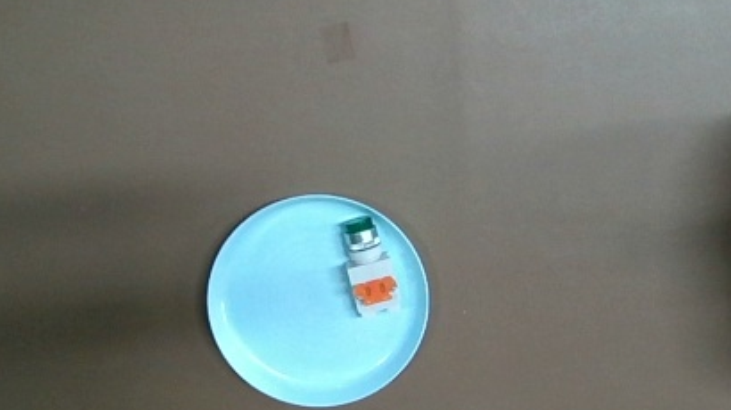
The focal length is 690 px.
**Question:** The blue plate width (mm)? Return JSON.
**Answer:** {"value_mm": 185}

